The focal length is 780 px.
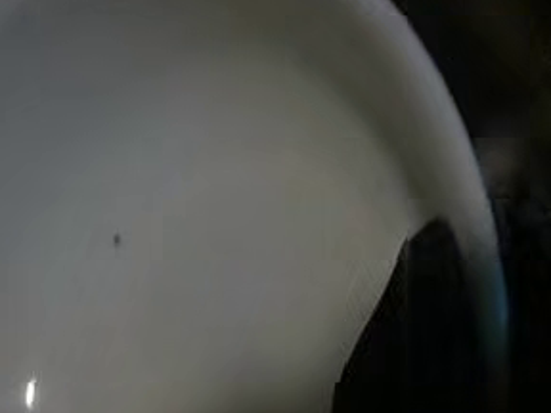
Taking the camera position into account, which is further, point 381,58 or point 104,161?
point 104,161

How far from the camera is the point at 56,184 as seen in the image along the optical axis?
161 millimetres

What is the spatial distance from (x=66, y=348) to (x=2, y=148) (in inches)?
1.59

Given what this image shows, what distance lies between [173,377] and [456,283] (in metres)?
0.08

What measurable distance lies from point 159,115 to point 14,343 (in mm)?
54

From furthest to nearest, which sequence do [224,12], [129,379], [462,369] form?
[129,379] → [224,12] → [462,369]

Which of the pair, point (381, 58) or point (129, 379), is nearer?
point (381, 58)

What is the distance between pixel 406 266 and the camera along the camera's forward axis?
89mm

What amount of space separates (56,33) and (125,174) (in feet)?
0.10

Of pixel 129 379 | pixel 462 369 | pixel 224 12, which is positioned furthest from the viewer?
pixel 129 379

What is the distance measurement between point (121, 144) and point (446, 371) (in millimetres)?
95

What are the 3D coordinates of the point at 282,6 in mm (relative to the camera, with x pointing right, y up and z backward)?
(1, 30, -117)

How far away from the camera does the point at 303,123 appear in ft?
0.43

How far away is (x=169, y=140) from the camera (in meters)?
0.15

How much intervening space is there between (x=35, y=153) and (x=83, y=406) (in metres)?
0.05

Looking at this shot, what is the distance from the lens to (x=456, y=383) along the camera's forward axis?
0.08 meters

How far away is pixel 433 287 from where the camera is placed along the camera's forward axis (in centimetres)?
8.5

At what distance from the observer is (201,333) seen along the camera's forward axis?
5.84 inches

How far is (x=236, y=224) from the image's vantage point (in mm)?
144

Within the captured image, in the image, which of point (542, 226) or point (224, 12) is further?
point (224, 12)

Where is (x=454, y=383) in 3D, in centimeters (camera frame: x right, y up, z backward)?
(1.7, -1.7, -7.6)

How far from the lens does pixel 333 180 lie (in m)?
0.13

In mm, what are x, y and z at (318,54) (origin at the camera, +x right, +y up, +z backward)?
(6, 23, -120)
